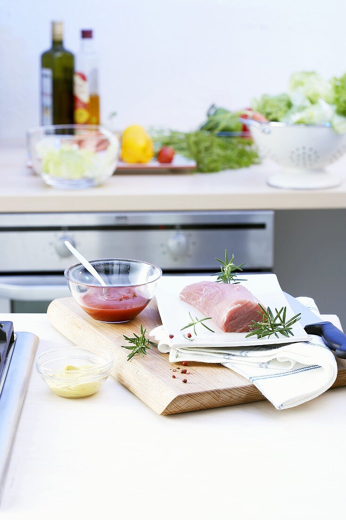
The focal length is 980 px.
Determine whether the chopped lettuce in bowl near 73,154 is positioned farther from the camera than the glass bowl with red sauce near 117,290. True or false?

true

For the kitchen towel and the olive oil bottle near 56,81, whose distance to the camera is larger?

the olive oil bottle

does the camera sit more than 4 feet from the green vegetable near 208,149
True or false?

true

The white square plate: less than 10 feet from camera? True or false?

true

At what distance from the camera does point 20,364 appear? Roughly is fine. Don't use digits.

five feet

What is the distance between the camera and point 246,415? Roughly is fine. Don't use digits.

five feet

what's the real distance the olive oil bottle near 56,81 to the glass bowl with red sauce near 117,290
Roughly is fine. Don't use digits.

four feet

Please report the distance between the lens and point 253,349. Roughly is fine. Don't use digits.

five feet

